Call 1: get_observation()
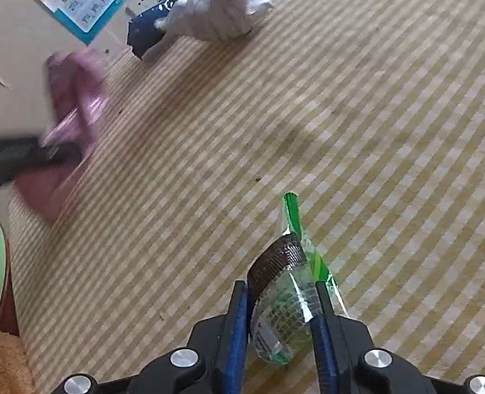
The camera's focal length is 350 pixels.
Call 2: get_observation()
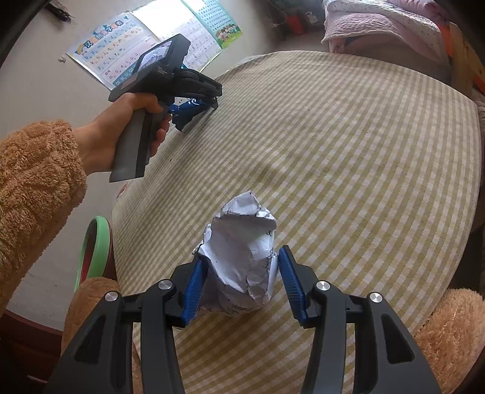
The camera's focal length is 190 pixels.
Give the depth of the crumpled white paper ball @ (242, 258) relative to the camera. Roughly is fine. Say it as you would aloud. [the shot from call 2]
Nine centimetres.
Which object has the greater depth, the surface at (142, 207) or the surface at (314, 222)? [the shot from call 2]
The surface at (142, 207).
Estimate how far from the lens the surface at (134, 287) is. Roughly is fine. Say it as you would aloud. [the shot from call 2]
Twenty-one centimetres.
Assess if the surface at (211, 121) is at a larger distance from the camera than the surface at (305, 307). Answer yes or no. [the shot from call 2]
Yes.
